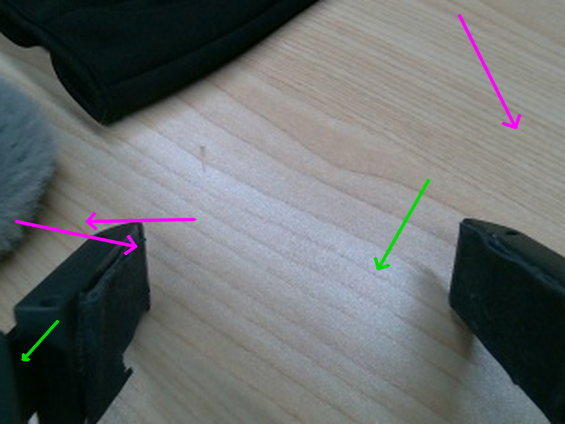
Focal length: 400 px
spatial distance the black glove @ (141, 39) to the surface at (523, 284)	5 inches
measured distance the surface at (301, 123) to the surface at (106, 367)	4 inches
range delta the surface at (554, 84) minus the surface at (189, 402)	2 inches
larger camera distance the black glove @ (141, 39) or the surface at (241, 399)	the black glove @ (141, 39)
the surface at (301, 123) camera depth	5 inches
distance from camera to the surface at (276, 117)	5 inches
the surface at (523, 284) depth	3 inches
